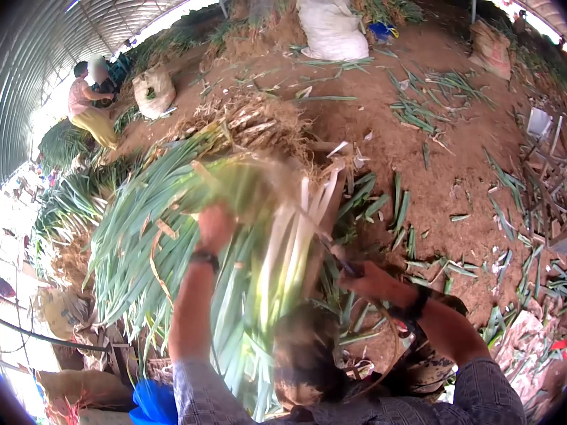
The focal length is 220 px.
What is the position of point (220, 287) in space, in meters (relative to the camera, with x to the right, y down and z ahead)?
(-0.175, 0.209, 0.561)

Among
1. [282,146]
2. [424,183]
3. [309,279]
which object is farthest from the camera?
[424,183]

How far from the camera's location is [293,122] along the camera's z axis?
78.5cm

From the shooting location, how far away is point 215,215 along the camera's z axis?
1.490ft

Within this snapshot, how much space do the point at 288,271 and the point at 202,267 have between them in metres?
0.254

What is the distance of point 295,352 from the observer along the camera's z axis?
1.263ft

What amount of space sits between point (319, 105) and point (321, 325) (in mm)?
1269

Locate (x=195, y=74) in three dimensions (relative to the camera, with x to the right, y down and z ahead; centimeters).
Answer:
(-121.8, -187.0, 236.1)

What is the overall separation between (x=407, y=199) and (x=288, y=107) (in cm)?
66.8

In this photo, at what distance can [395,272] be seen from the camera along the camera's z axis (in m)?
0.783

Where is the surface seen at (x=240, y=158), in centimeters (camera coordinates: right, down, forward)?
(-13.2, -16.4, 64.0)

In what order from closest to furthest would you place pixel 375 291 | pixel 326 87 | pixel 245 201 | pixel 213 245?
pixel 375 291 → pixel 213 245 → pixel 245 201 → pixel 326 87

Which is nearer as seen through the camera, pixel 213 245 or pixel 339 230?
pixel 213 245

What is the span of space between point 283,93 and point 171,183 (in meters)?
1.219

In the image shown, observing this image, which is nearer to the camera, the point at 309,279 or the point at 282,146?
the point at 309,279

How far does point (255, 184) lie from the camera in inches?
26.50

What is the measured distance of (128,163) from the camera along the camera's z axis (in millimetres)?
1747

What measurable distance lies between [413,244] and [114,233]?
1.103 metres

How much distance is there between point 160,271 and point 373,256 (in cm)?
78.8

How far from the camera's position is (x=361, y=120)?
115.9 centimetres

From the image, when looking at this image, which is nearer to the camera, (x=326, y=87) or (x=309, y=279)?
(x=309, y=279)

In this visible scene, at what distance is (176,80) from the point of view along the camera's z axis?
7.826 feet

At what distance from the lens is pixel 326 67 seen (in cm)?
146.9
